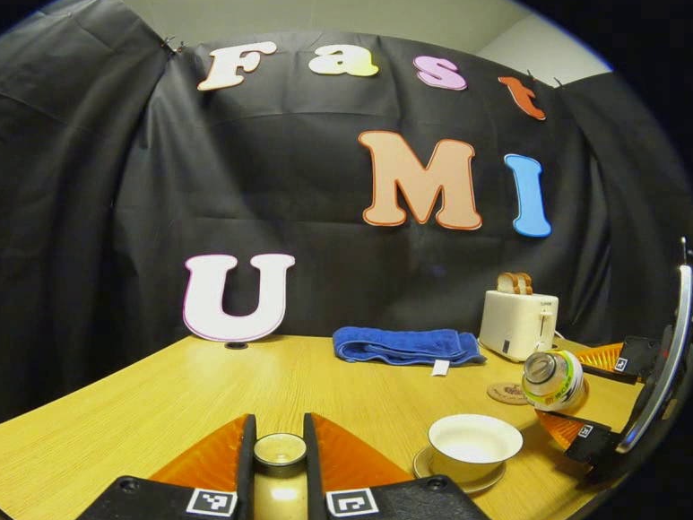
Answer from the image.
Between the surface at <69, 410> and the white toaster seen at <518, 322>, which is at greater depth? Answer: the white toaster seen at <518, 322>
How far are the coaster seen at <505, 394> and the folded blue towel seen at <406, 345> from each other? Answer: approx. 28.0 centimetres
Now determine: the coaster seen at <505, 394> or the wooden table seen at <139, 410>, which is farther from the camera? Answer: the coaster
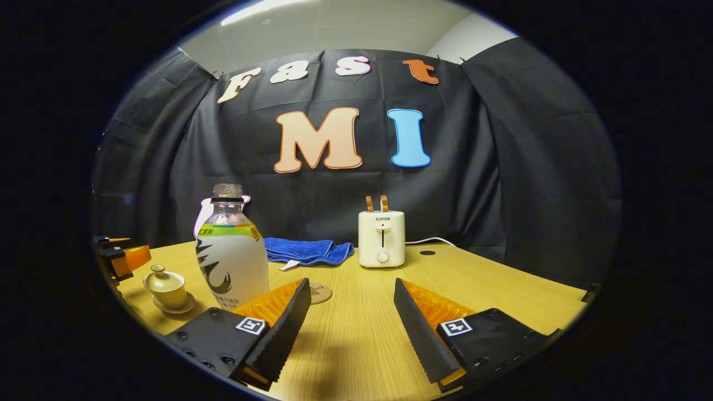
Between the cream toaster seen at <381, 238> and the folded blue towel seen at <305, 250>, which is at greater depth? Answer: the folded blue towel
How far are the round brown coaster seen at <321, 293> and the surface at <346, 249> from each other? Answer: approx. 30.8 centimetres
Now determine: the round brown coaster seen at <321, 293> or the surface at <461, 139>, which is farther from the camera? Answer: the surface at <461, 139>
